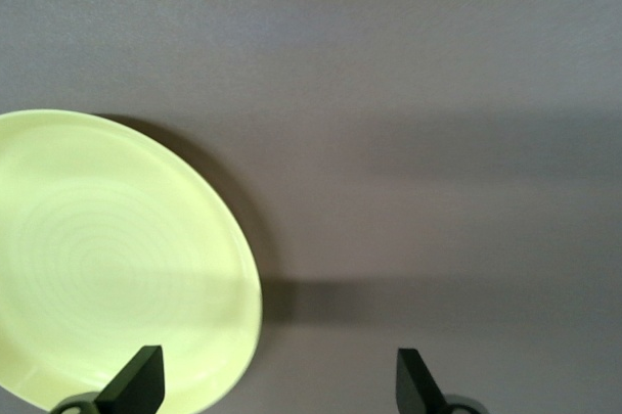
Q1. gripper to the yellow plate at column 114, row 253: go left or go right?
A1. Looks like left.

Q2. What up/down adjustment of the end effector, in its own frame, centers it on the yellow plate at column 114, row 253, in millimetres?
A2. The gripper should go 33 mm up.

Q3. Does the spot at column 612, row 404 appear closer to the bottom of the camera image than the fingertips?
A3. Yes.

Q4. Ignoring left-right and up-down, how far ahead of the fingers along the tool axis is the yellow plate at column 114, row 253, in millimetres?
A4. Roughly 55 mm.

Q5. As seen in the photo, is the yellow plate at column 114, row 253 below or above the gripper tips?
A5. In the photo, the yellow plate at column 114, row 253 is above the gripper tips.

